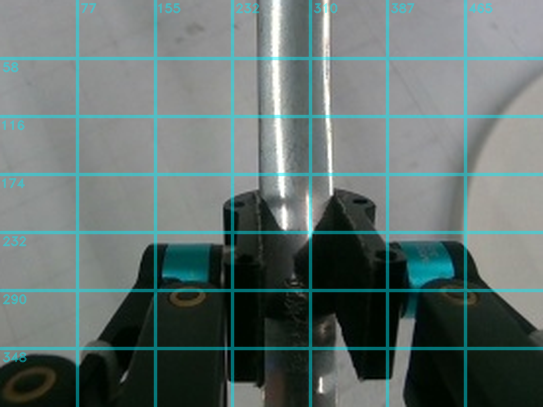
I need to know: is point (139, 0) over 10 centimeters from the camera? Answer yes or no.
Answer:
Yes.
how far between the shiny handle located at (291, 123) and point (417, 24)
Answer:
Roughly 15.8 centimeters.
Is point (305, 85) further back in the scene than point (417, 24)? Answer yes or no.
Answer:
No.
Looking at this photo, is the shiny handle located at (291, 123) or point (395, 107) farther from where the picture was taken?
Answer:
Point (395, 107).
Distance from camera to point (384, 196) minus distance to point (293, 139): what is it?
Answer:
Roughly 10.4 centimeters.
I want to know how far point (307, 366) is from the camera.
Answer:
Roughly 9.0 centimeters.
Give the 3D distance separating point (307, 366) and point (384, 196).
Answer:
Roughly 12.4 centimeters.
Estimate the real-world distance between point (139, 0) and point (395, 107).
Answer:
Roughly 14.3 centimeters.
